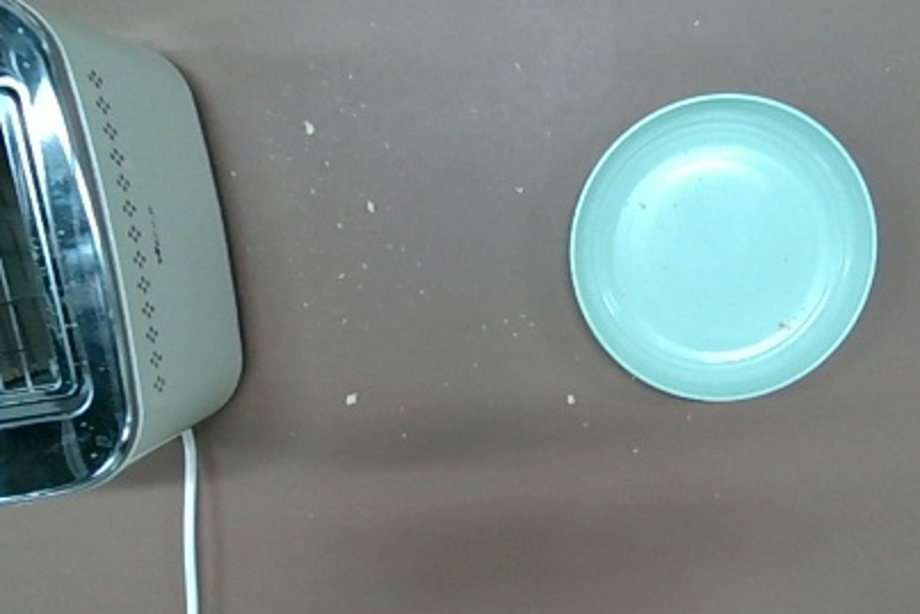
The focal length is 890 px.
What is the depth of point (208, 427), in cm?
61.8
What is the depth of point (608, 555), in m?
0.628
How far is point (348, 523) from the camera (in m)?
0.627
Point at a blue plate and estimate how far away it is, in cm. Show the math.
Location: (727, 215)
Edges: (723, 94), (723, 400)
Size in pixels = 400 − 94 = 306 px
True size ≈ 19.9 cm
Distance from the camera = focal length × true size / size in pixels = 890 × 19.9 / 306 = 57.9 cm
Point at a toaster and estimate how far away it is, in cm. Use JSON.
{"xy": [51, 142], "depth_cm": 41.0}
